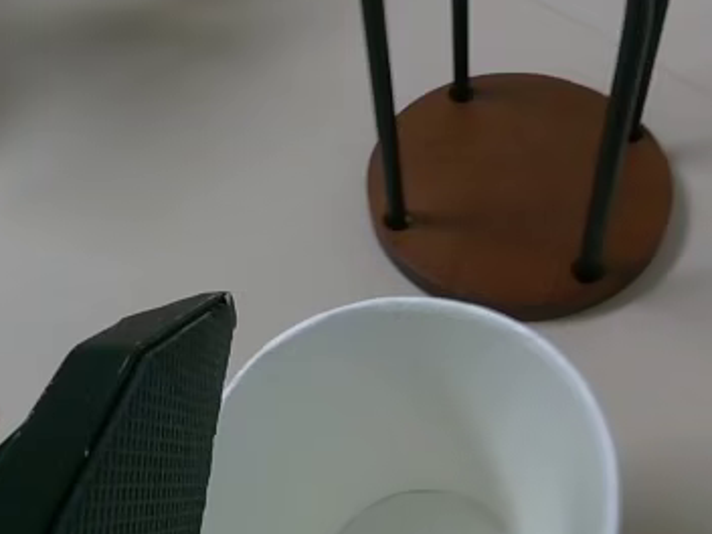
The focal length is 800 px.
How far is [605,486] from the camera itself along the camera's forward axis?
137 millimetres

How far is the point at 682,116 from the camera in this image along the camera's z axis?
288 mm

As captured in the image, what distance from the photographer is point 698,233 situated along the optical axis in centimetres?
25.8

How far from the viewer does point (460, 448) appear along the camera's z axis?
0.19 m

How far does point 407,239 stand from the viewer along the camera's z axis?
0.849ft

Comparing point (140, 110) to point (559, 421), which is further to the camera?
point (140, 110)

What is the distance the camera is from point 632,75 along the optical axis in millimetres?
174

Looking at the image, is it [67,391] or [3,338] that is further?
[3,338]

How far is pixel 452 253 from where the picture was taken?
254mm

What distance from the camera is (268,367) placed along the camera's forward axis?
155mm

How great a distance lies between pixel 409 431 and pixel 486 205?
98 millimetres

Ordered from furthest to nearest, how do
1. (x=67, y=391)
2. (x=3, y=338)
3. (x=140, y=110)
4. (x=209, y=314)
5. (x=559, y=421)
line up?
1. (x=140, y=110)
2. (x=3, y=338)
3. (x=559, y=421)
4. (x=209, y=314)
5. (x=67, y=391)

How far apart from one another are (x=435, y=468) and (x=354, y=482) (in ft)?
0.07

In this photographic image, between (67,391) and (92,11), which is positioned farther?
(92,11)

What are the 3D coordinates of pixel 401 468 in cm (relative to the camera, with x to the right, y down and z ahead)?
(1.2, 5.1, 20.7)

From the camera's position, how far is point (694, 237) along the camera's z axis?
0.845 feet

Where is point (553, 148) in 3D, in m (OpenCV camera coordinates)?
(0.070, -0.042, 0.275)

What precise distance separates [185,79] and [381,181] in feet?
0.36

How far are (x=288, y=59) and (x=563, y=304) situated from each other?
16.2 cm

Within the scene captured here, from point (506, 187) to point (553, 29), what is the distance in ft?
0.32

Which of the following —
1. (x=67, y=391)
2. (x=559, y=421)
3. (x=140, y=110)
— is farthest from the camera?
(x=140, y=110)

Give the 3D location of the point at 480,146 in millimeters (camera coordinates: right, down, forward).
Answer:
(44, -43, 278)

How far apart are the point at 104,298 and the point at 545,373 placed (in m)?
0.17
